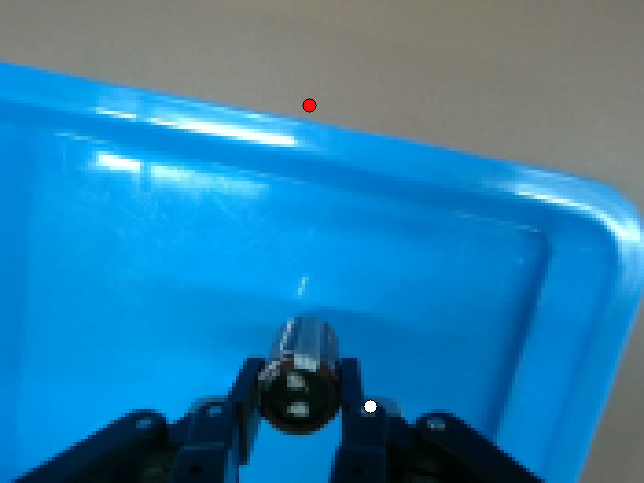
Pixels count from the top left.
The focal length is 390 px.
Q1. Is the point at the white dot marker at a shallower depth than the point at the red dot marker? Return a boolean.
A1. true

